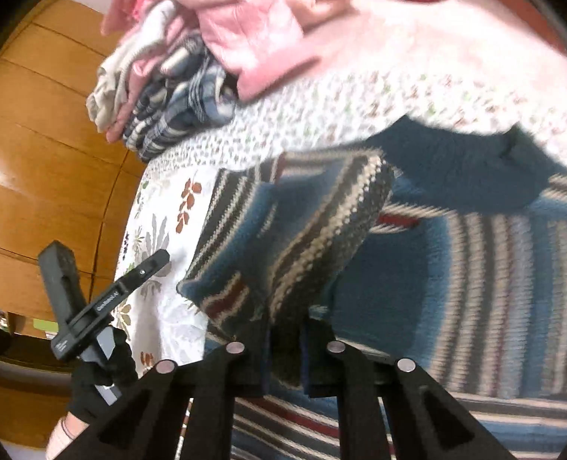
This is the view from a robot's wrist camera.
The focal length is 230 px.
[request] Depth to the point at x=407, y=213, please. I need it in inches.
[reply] 7 in
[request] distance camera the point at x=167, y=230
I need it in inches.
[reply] 15 in
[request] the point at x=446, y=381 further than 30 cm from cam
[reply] No
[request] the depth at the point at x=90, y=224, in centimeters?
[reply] 110 cm
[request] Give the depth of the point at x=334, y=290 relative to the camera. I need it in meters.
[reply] 0.18 m
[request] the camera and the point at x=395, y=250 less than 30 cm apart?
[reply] Yes
